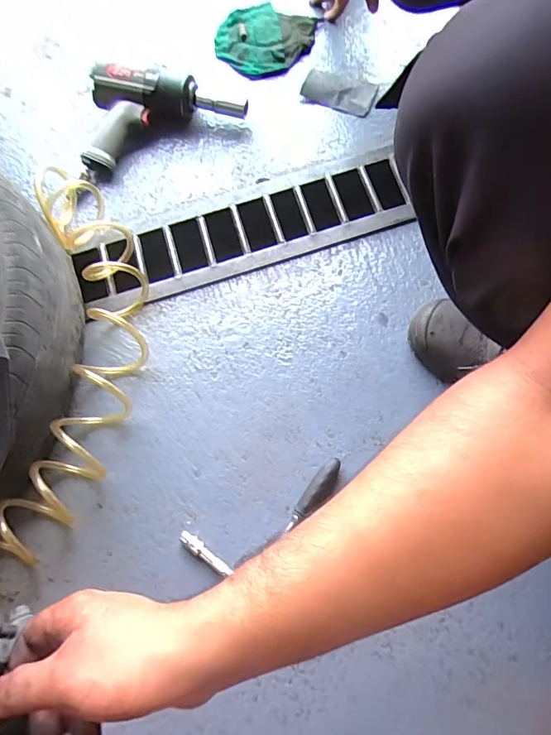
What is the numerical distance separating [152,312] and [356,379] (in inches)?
11.64

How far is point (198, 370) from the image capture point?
620 millimetres

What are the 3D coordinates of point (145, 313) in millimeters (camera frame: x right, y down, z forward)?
(-182, -76, 649)

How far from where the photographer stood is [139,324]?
0.643 meters

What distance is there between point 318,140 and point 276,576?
2.162 feet

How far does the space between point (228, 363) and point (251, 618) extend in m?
0.408

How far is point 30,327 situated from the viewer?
49.1 cm

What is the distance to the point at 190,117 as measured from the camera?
721 mm

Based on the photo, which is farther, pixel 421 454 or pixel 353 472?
pixel 353 472

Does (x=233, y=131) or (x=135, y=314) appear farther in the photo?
(x=233, y=131)

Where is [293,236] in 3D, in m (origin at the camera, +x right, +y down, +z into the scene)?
(0.026, -0.189, 0.667)

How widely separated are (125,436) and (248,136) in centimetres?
48.7

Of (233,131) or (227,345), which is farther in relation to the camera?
(233,131)

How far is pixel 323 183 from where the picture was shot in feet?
2.291

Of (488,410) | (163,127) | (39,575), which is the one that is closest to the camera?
(488,410)

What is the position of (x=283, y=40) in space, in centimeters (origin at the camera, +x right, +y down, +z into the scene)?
(1.3, -52.8, 75.1)

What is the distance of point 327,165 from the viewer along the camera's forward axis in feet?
2.284

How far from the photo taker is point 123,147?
2.293 feet

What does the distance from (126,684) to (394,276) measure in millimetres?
560

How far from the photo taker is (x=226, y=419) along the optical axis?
1.970 feet

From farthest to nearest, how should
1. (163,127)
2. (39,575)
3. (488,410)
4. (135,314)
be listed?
(163,127), (135,314), (39,575), (488,410)

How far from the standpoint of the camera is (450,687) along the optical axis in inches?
19.57

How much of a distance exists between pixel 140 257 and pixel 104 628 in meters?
0.513
